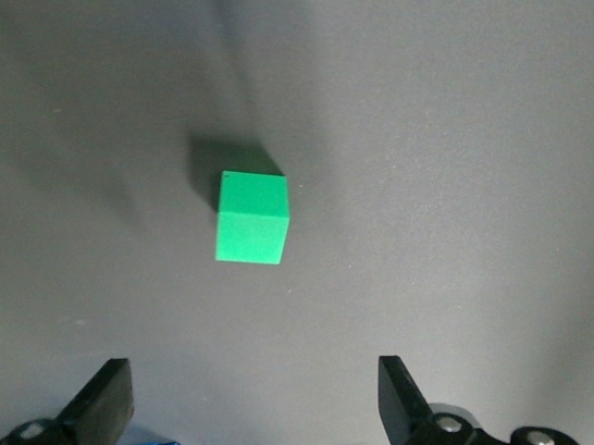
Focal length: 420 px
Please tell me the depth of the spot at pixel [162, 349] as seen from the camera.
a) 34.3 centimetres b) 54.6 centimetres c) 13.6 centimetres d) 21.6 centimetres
a) 34.3 centimetres
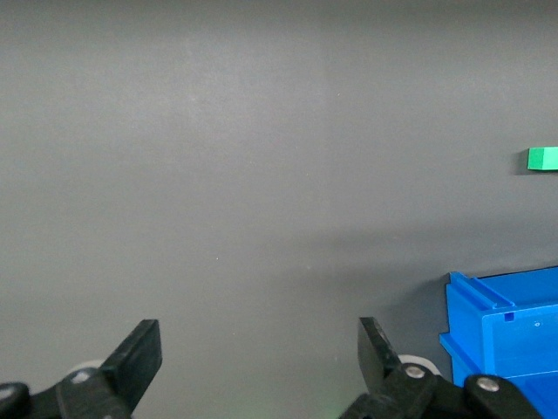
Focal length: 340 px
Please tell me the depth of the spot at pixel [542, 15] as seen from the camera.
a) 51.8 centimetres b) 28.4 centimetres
a) 51.8 centimetres
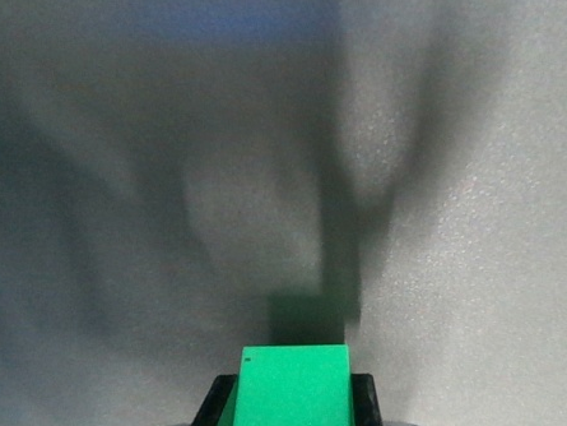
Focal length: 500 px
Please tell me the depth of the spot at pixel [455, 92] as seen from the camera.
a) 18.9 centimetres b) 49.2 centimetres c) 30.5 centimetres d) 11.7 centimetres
d) 11.7 centimetres
